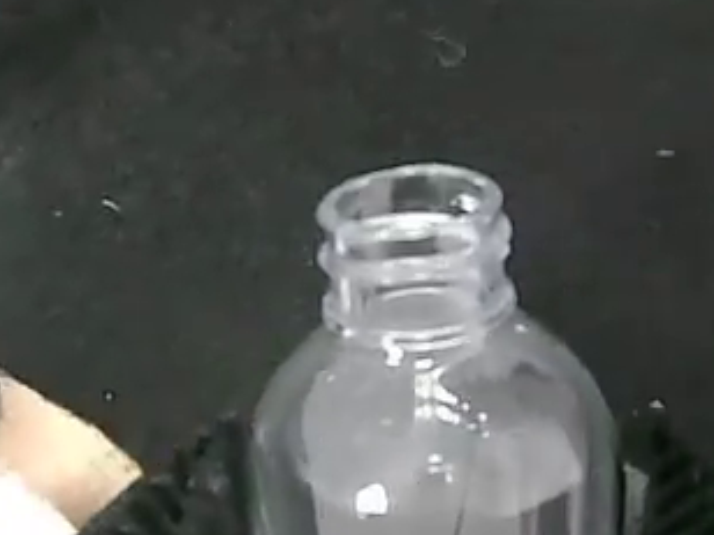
### Give me the range from the camera to the surface at x=712, y=10.
Approx. 5.9 in.

### dist the surface at x=40, y=473 to the surface at x=659, y=77?
Approx. 4.9 in.

### Work out how far the surface at x=79, y=492 is from the camera's viewpoint.
Approx. 7.4 in.

### How far is the surface at x=40, y=473 from where the picture was taken?
Approx. 7.4 in.

